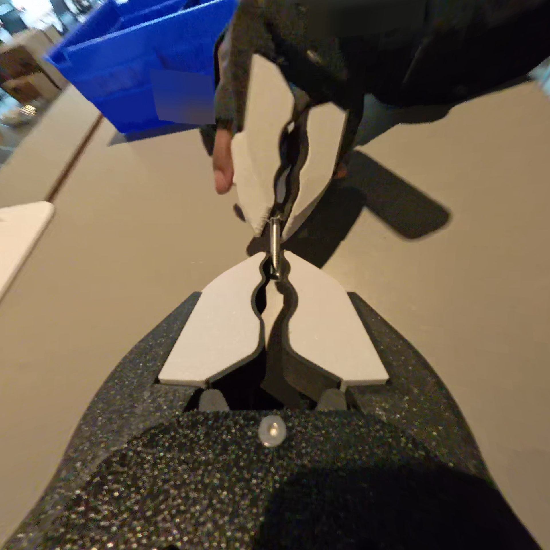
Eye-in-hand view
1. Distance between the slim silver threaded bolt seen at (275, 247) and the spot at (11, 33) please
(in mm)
5923
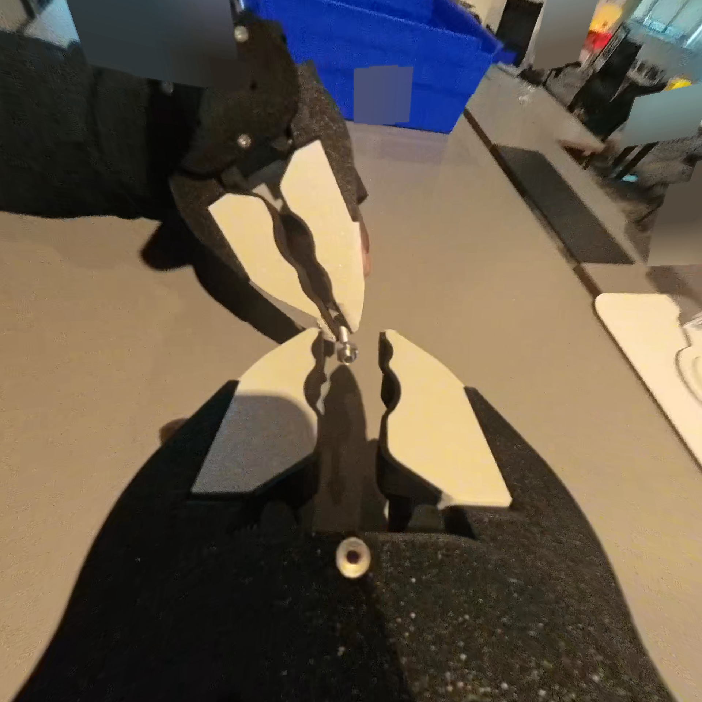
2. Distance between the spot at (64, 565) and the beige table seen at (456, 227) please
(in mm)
389
